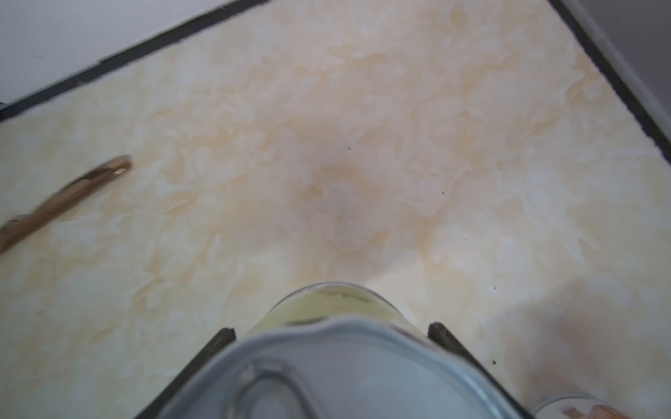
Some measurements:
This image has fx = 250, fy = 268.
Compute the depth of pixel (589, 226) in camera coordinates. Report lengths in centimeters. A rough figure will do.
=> roughly 17 centimetres
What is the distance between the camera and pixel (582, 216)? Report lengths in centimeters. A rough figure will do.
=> roughly 17 centimetres
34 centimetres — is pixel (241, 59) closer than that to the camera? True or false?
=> true
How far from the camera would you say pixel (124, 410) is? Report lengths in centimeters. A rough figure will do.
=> roughly 17 centimetres
